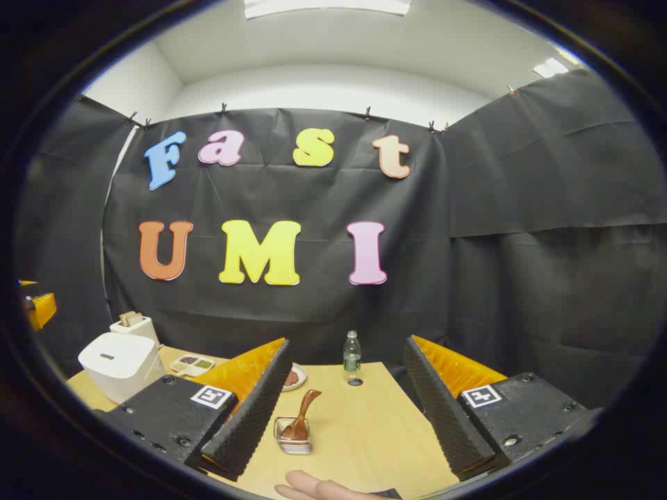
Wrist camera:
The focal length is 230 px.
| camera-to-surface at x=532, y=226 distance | 565 millimetres. |
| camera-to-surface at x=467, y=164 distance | 914 millimetres. |
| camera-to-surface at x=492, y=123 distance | 688 millimetres. |
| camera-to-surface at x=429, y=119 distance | 1211 millimetres. |
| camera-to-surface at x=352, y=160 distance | 1043 millimetres. |
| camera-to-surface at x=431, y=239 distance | 1035 millimetres. |
